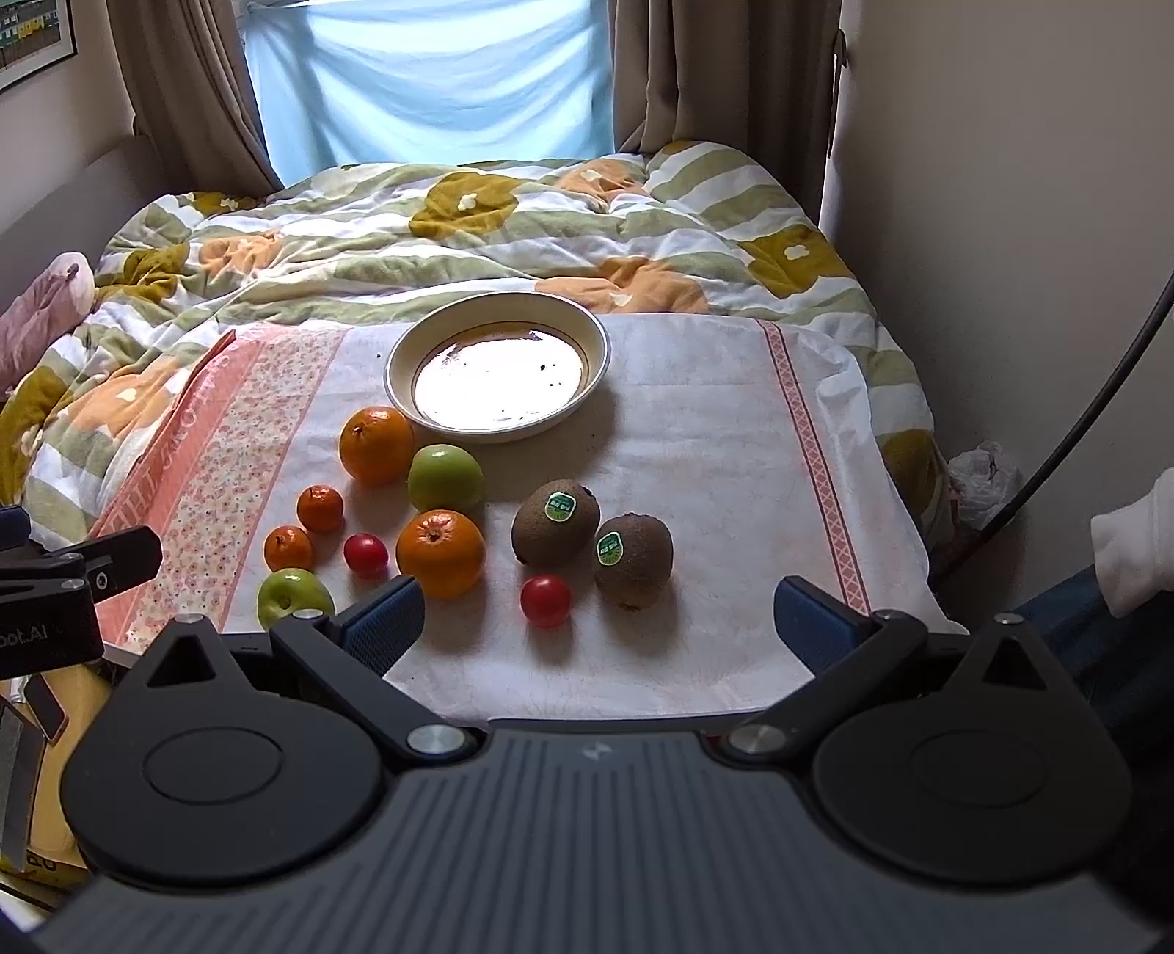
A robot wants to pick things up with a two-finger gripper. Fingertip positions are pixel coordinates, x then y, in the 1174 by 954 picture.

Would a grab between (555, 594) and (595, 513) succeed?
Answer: No

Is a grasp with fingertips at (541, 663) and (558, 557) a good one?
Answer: Yes

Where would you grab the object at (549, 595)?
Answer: [[508, 614], [587, 600]]

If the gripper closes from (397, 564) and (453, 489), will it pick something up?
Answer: No

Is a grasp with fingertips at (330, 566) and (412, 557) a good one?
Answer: Yes

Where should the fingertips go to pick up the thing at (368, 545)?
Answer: [[340, 581], [398, 543]]

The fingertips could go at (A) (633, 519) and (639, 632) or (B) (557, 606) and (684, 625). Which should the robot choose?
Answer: A

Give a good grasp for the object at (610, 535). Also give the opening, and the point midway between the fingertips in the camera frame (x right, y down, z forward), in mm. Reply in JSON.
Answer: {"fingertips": [[578, 568], [686, 577]], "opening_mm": 70, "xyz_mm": [25, 79, 346]}

